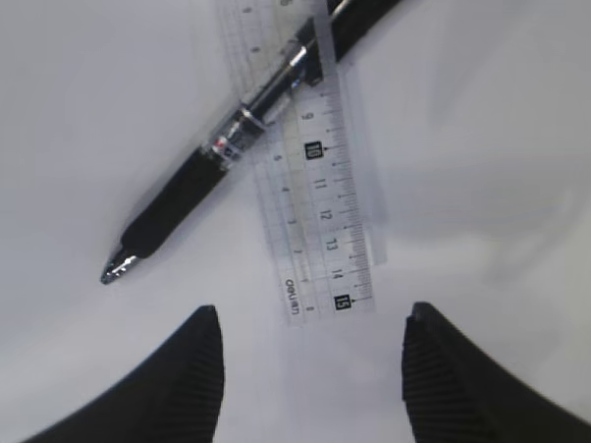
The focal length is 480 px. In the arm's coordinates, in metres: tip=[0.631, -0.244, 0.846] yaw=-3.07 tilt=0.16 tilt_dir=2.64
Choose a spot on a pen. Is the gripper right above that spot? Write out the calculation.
Pen: pixel (206, 167)
Going straight down, the gripper lands at: (293, 241)
Gap right in the picture: about -0.025 m
Gap up in the picture: about 0.024 m
Picture right, in the arm's axes = (cos(yaw), sin(yaw)) = (cos(-3.07), sin(-3.07)) = (-0.997, -0.072)
Picture up, in the arm's axes = (-sin(yaw), cos(yaw)) = (0.072, -0.997)
Move = gap right * picture right + gap up * picture up = -0.025 * (-0.997, -0.072) + 0.024 * (0.072, -0.997) = (0.027, -0.022) m
Target = tip + move = (0.631, -0.244) + (0.027, -0.022) = (0.658, -0.266) m
Distance to move = sqrt(0.027^2 + (-0.022)^2) = 0.035 m
Lined up (within 0.02 m)? 0.035 >= 0.02, so no
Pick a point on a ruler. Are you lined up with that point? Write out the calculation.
Ruler: pixel (301, 162)
Going straight down, the gripper lands at: (293, 241)
Gap right in the picture: about 0.004 m
Gap up in the picture: about 0.024 m
Picture right, in the arm's axes = (cos(yaw), sin(yaw)) = (cos(-3.07), sin(-3.07)) = (-0.997, -0.072)
Picture up, in the arm's axes = (-sin(yaw), cos(yaw)) = (0.072, -0.997)
Move = gap right * picture right + gap up * picture up = 0.004 * (-0.997, -0.072) + 0.024 * (0.072, -0.997) = (-0.002, -0.024) m
Target = tip + move = (0.631, -0.244) + (-0.002, -0.024) = (0.629, -0.268) m
Distance to move = sqrt((-0.002)^2 + (-0.024)^2) = 0.024 m
Lined up (within 0.02 m)? 0.024 >= 0.02, so no
